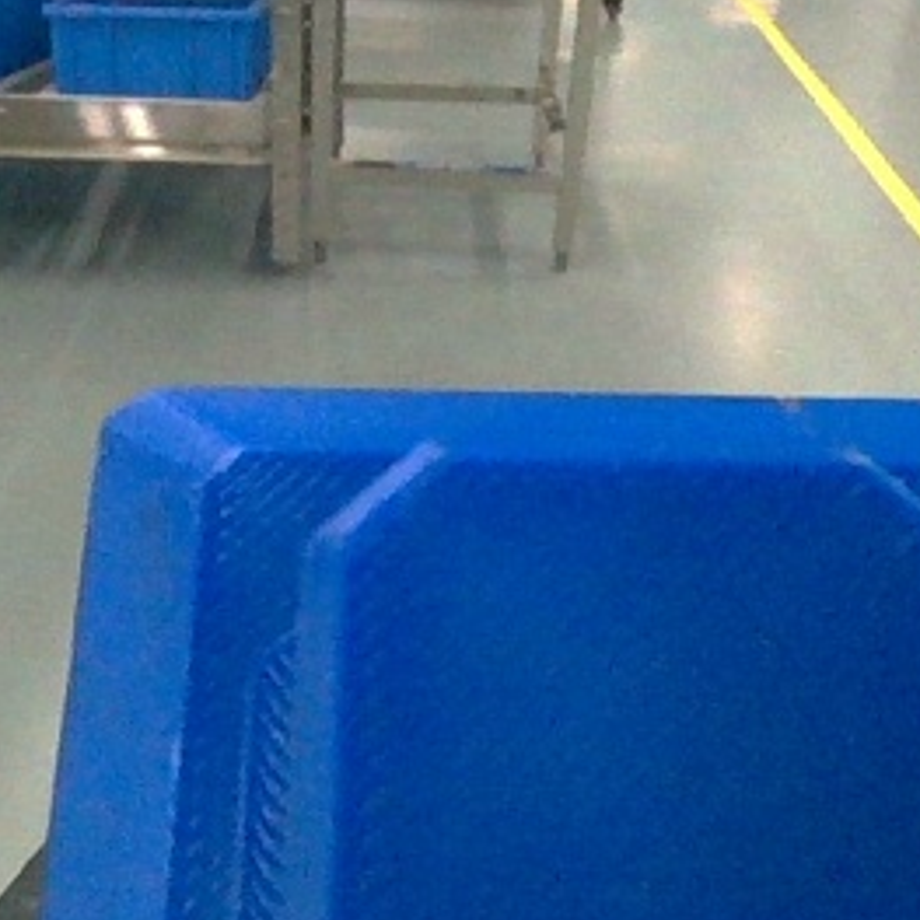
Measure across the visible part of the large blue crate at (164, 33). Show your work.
Actual size: about 35.7 cm
Edge pixels: (53, 29), (266, 37)
Apparent size = sqrt((266 - 53)^2 + (37 - 29)^2) = 213 px
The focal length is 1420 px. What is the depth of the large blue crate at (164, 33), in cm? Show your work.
Distance = focal length * actual size / apparent size = 1420 * 35.7 / 213 = 238.0 cm
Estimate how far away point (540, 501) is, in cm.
6.4
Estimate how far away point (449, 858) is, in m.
0.061
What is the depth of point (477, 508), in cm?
6.4
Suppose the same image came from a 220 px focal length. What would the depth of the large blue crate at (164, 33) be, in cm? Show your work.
Distance = focal length * actual size / apparent size = 220 * 35.7 / 213 = 36.9 cm
